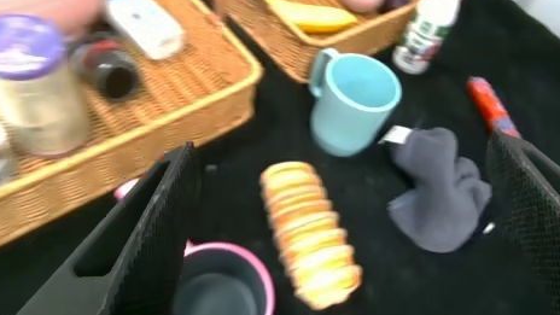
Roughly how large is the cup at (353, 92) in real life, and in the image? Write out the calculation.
Real size ≈ 11.4 cm
Endpoints: (340, 156), (362, 55)
Apparent size = √((362 − 340)² + (156 − 55)²) = 103 px
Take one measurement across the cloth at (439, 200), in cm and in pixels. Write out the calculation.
Real size ≈ 12.6 cm
Endpoints: (400, 143), (467, 240)
Apparent size = √((467 − 400)² + (240 − 143)²) = 118 px
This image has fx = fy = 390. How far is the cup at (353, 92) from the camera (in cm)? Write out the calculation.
Distance = focal length × real size / apparent size = 390 × 11.4 / 103 = 43.2 cm
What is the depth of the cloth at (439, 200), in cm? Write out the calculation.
Distance = focal length × real size / apparent size = 390 × 12.6 / 118 = 41.6 cm
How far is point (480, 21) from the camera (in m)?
0.699
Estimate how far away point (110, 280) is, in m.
0.073
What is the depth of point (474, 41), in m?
0.658
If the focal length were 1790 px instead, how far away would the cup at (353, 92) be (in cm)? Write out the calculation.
Distance = focal length × real size / apparent size = 1790 × 11.4 / 103 = 198.1 cm
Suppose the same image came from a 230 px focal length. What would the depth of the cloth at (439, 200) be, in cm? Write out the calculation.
Distance = focal length × real size / apparent size = 230 × 12.6 / 118 = 24.6 cm
